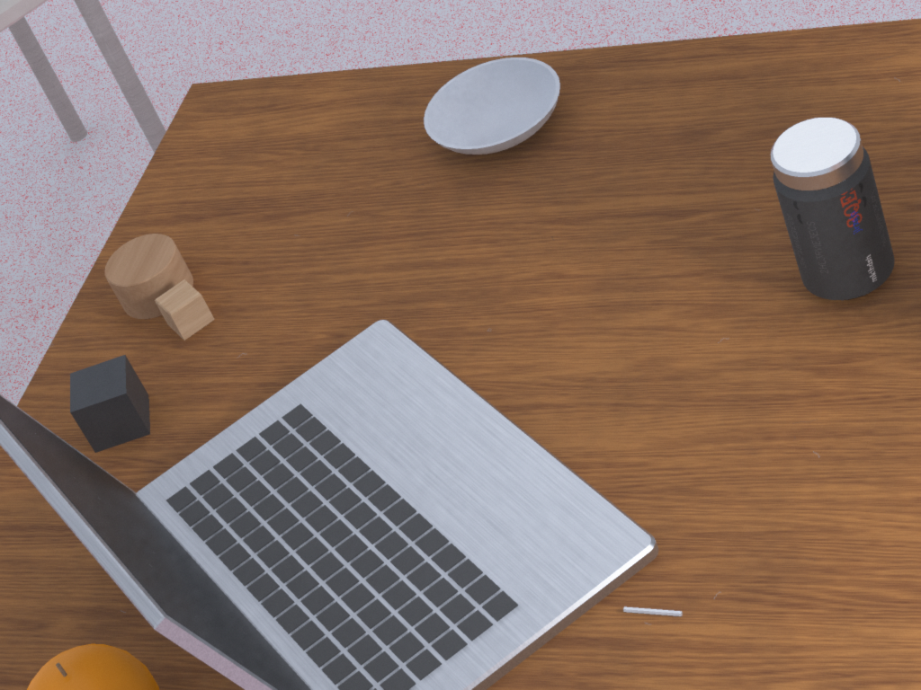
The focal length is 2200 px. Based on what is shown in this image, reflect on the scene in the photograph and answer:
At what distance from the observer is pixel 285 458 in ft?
4.75

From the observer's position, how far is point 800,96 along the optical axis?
1.57 metres

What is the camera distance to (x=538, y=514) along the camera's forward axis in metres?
1.34

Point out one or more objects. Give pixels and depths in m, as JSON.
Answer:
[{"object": "jar", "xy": [832, 208], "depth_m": 1.348}]

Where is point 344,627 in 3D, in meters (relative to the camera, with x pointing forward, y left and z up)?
(1.322, 0.070, -0.170)

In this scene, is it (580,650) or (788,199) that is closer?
(580,650)

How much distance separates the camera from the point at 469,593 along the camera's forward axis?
51.55 inches

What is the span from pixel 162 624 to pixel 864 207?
1.710 ft

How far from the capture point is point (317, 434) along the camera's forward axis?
4.775ft

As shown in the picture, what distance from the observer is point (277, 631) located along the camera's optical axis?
1338mm

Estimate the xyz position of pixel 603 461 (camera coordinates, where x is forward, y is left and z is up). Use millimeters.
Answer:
(1372, -89, -73)

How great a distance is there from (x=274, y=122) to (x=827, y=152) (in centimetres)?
56.2

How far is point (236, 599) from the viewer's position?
1369 millimetres

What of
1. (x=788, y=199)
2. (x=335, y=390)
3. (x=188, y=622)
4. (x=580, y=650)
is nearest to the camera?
(x=188, y=622)

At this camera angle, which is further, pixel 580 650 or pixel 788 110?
pixel 788 110

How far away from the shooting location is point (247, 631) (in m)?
1.29

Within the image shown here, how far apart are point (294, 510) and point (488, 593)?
167 mm

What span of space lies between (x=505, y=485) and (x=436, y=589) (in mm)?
86
